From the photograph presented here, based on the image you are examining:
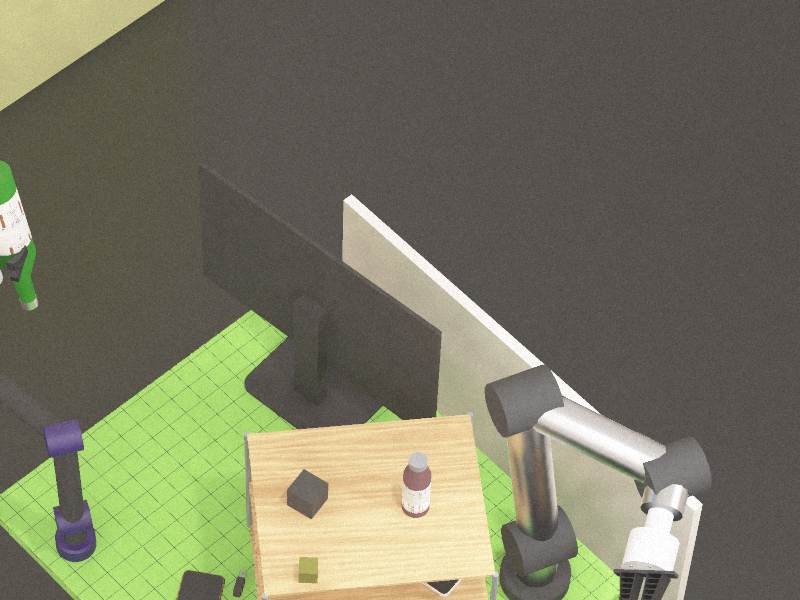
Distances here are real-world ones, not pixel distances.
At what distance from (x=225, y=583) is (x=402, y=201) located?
5.651ft

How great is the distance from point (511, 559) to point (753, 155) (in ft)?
6.46

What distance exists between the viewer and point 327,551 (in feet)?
16.53

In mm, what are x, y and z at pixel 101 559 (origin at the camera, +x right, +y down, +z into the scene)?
(-507, 441, 5357)

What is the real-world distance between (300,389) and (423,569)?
0.61 m

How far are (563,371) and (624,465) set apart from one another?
1.58 metres

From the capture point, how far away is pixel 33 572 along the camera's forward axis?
633.1cm

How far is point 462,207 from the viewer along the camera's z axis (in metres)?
6.88

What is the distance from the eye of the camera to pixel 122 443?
549.0 cm

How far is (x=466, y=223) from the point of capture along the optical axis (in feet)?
22.49

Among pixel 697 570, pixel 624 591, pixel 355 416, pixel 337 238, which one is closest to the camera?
pixel 624 591

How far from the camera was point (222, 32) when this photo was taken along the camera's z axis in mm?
7142

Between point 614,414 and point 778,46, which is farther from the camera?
point 778,46

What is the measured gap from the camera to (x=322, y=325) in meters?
5.34

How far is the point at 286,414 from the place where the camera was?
552.1 centimetres

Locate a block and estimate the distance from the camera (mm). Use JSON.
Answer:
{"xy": [308, 570], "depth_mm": 4984}

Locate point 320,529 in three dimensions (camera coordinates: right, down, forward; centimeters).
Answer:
(-12.8, 36.8, 506.2)

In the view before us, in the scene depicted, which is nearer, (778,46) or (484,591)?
(484,591)
